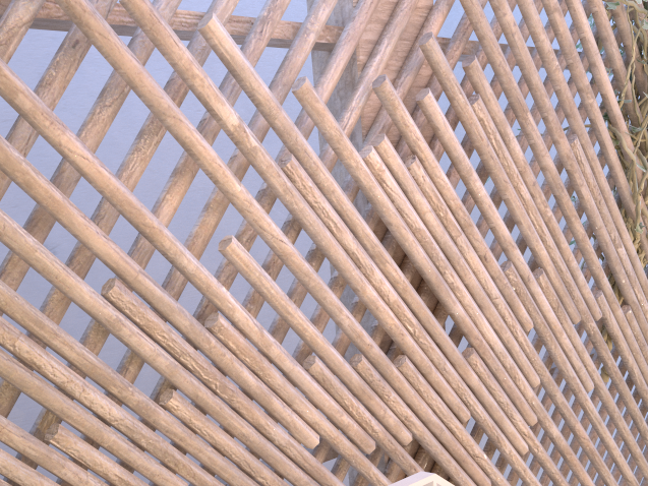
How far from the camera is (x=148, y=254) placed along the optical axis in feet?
4.83

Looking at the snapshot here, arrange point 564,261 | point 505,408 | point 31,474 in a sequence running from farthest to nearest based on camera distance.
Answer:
point 564,261, point 505,408, point 31,474

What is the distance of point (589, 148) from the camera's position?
2379 mm

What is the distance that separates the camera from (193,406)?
56.8 inches

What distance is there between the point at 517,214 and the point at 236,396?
0.95 metres

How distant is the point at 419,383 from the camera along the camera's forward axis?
1.87 meters

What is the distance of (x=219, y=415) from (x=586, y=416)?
1386 millimetres

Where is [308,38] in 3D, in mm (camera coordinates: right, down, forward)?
(-26, -335, 1762)

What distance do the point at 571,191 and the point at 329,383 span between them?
1.07 metres

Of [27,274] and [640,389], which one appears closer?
[640,389]

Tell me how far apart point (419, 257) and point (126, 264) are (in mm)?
718

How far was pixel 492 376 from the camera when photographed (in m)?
2.08

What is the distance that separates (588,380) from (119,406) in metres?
1.52

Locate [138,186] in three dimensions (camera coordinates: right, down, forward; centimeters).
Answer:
(-64, -17, 320)

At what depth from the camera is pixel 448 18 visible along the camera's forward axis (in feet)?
13.7

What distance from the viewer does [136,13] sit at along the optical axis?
144 cm

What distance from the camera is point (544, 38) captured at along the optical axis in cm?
222

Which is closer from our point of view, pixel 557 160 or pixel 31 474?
pixel 31 474

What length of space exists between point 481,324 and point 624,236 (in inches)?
28.0

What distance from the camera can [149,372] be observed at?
3.16 m

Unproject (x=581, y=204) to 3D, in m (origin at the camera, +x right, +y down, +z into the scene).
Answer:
(0.67, -0.09, 2.40)

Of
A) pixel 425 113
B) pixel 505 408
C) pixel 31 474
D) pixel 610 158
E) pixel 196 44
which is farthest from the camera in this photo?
pixel 610 158

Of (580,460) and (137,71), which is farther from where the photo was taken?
(580,460)
